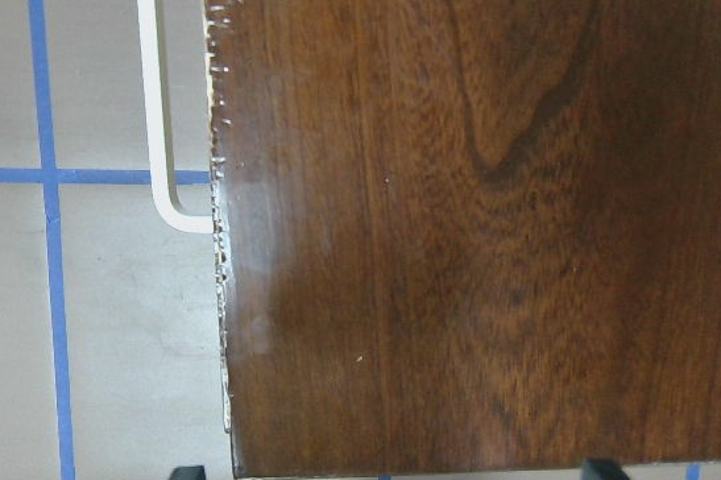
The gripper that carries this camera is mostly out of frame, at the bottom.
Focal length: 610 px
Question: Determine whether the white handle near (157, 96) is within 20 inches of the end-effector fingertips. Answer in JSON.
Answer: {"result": true}

